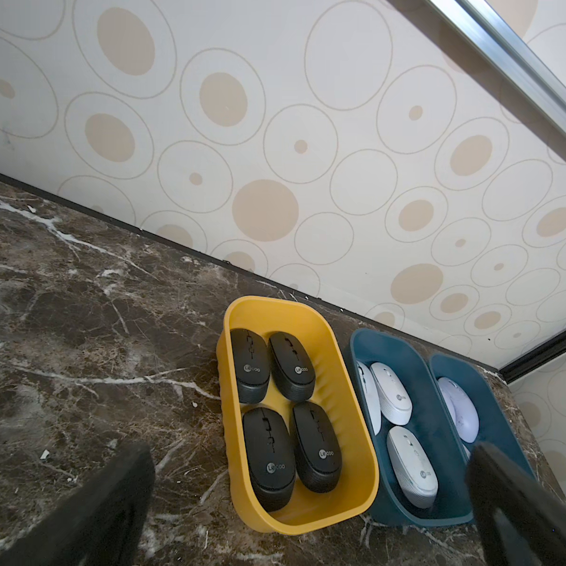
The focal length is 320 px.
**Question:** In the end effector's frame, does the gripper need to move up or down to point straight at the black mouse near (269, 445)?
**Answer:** down

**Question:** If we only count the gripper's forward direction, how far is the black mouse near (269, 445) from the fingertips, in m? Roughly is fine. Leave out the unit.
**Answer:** 0.17

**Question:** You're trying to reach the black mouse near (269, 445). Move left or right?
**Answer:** left

